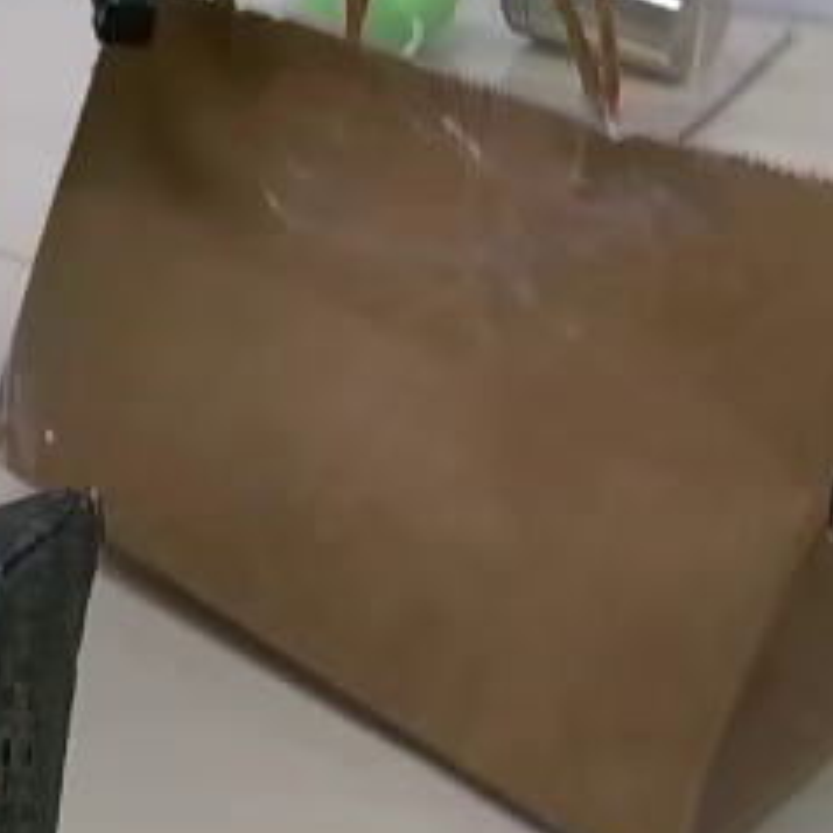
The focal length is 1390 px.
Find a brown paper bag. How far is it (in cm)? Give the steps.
Position in the image: (484, 488)
Edges: (377, 724), (583, 121)
Apparent size = √((583 − 377)² + (724 − 121)²) = 637 px
Real size ≈ 13.1 cm
Distance = focal length × real size / apparent size = 1390 × 13.1 / 637 = 28.6 cm
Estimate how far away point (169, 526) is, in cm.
32.4
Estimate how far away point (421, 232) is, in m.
0.28
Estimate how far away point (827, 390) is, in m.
0.23
